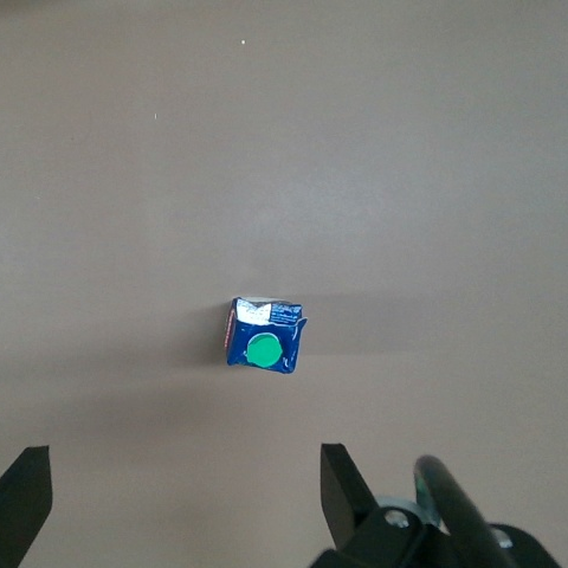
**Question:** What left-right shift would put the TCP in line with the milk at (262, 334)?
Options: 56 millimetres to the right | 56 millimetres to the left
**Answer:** 56 millimetres to the right

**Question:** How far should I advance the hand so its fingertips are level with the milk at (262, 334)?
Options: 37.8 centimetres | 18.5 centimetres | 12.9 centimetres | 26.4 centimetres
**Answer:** 26.4 centimetres

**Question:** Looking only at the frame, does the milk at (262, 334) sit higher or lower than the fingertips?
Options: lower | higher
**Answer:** higher

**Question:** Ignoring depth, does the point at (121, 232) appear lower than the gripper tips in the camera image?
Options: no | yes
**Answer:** no

